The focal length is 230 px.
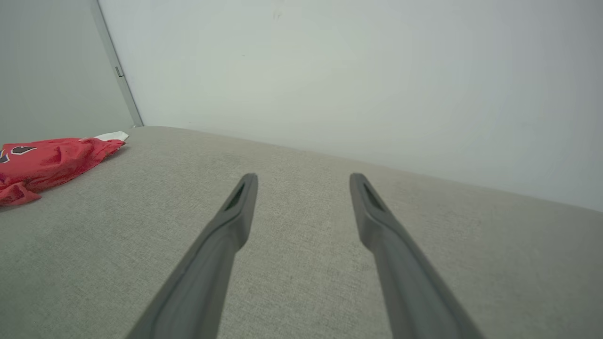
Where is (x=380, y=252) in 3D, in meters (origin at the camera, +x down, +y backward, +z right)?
(0.028, -0.074, 0.026)

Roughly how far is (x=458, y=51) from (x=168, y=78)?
818 mm

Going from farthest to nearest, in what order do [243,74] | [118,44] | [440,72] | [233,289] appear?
[118,44], [243,74], [440,72], [233,289]

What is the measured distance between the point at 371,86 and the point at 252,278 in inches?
18.47

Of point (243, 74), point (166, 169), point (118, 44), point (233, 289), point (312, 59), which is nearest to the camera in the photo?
point (233, 289)

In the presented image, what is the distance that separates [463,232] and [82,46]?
112.0cm

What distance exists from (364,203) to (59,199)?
0.462 meters

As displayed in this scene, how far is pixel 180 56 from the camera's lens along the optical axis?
2.278 feet

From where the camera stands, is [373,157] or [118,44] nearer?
[373,157]

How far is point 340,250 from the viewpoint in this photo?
0.254 metres

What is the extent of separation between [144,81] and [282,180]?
76.4 cm

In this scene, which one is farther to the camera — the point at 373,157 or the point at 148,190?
the point at 373,157

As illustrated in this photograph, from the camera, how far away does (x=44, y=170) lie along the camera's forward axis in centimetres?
33.4

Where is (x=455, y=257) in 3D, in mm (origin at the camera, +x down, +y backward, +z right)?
(99, -245, 170)

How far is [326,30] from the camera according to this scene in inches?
19.90

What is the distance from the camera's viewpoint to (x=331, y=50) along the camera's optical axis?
0.521 metres

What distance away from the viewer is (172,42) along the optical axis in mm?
680

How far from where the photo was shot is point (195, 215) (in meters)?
0.298

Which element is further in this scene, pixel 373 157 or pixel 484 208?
pixel 373 157

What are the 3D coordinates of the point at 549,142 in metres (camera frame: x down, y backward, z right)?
(-0.048, -0.439, 0.504)

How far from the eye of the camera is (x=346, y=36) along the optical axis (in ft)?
1.628

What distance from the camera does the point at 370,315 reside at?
196mm

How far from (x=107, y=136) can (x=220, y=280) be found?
0.632 m
